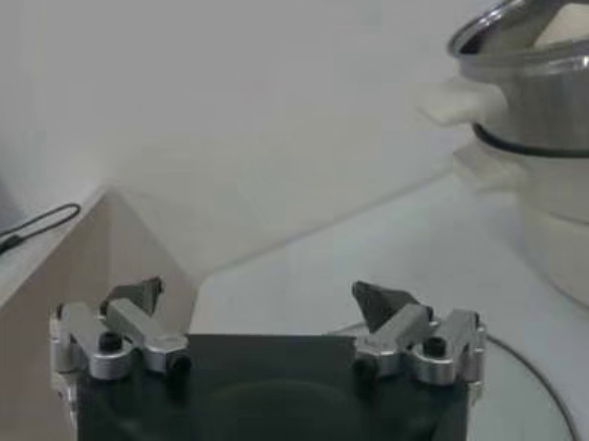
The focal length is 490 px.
length the handle at (465,102) please
Answer:
2.6 in
How far does the handle at (465,102) lie from the point of view of this shot?
Answer:
14.0 in
